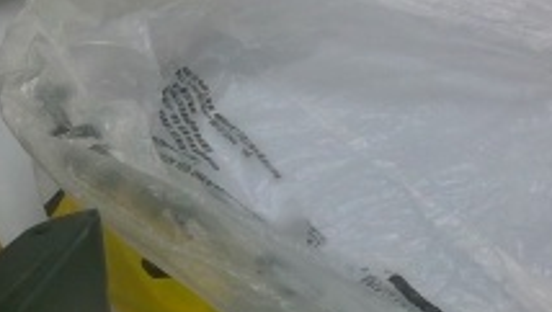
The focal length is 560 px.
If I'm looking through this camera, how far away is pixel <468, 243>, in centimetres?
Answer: About 18.5 cm.
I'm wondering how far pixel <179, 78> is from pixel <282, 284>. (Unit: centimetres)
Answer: About 16.8 cm.
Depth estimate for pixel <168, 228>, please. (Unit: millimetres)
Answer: About 153 mm.
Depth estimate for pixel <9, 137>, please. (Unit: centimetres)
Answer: About 29.0 cm.
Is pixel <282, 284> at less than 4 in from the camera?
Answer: No.
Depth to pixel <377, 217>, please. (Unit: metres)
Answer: About 0.201 m.
